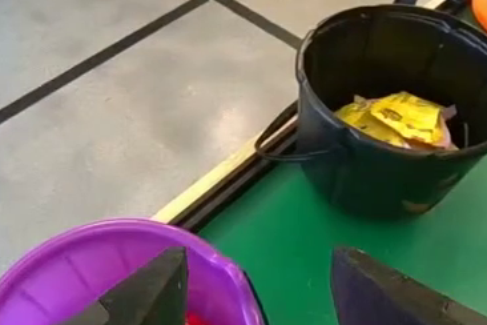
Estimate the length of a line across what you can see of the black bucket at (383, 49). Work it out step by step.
Physical size: about 19.1 cm
Opposite edges: (308, 177), (472, 27)
Size in pixels = sqrt((472 - 308)^2 + (177 - 27)^2) = 222 px
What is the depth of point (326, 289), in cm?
38.2
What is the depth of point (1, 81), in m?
1.813
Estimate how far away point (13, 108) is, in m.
1.720
